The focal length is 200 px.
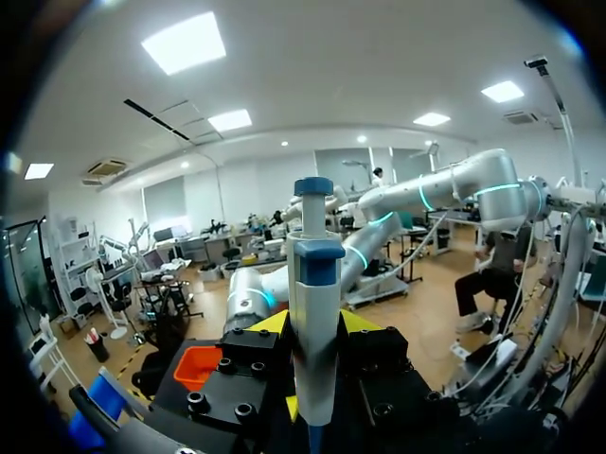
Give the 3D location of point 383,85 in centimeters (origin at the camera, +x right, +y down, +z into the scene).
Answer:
(90.4, -195.0, 193.1)

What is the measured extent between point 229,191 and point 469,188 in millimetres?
5250

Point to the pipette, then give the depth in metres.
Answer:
[312,321], 0.089 metres

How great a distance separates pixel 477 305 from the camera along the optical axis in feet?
5.099

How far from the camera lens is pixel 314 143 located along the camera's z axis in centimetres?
431.0

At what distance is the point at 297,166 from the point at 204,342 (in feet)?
16.187

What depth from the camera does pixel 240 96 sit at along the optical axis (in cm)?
190.6

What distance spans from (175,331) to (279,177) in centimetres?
451.9

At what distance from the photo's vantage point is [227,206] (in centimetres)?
487.7

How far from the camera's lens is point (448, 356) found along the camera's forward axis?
1080 mm

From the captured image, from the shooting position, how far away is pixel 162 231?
450.0cm

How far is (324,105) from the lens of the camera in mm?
2567

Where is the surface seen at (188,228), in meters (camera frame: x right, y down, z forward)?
(-3.404, -0.230, 4.786)

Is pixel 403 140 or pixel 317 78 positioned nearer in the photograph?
pixel 317 78

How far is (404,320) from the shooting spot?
67.01 inches

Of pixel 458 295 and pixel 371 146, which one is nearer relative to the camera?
pixel 458 295

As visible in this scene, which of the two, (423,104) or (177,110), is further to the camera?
(423,104)

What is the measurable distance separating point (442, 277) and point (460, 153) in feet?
15.975
